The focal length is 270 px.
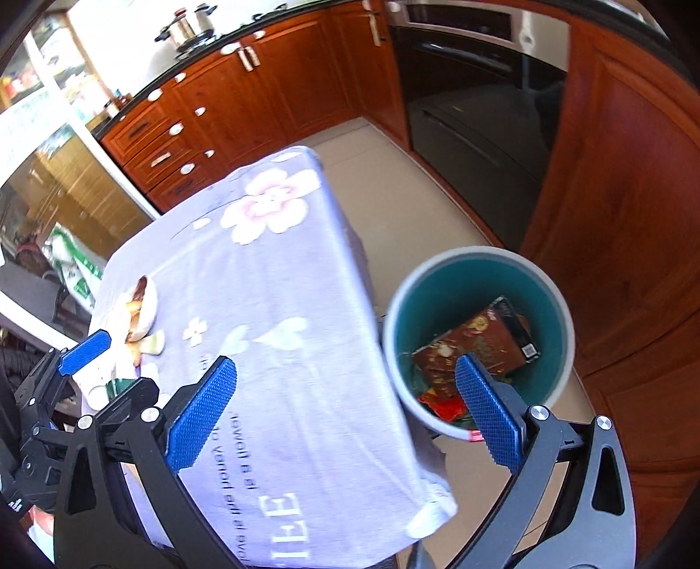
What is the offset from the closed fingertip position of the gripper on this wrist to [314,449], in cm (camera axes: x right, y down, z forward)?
(-2.9, 11.1, 7.3)

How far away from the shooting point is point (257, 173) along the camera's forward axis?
1.454 feet

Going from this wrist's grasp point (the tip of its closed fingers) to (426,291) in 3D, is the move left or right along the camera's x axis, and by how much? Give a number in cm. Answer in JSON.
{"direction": "right", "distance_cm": 10.6}

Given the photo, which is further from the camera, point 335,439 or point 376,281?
point 376,281

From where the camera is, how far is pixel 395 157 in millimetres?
1108

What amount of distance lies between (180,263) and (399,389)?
374 mm

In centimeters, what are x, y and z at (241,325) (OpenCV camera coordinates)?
(-11.9, 5.0, 28.7)

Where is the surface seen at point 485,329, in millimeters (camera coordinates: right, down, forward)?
(194, 66, 334)

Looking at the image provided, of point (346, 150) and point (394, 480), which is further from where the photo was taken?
point (346, 150)

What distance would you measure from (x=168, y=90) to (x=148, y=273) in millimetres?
1014

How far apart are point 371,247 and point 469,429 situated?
2.437 ft

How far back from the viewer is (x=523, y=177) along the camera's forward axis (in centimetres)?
44.7

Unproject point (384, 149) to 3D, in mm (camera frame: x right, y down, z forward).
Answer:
(182, -626, 1158)

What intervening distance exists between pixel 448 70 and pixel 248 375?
2.372ft

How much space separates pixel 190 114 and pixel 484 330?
1.381 metres

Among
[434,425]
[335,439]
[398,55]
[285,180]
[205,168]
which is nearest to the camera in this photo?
[335,439]

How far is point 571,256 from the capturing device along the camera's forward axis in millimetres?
397

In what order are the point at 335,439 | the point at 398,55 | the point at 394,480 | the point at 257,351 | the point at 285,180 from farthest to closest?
the point at 398,55 > the point at 285,180 > the point at 257,351 > the point at 335,439 > the point at 394,480

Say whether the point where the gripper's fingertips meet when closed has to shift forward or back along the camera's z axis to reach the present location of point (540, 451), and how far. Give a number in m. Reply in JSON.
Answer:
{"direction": "back", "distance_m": 0.084}

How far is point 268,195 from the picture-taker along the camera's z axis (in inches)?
15.62

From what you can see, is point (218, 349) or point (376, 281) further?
point (376, 281)

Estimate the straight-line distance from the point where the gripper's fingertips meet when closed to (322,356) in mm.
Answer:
124

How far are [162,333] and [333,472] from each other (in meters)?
0.281

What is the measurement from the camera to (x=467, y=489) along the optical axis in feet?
1.539

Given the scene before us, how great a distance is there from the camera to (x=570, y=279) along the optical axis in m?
0.422

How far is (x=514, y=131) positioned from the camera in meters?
0.396

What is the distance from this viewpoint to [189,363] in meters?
0.279
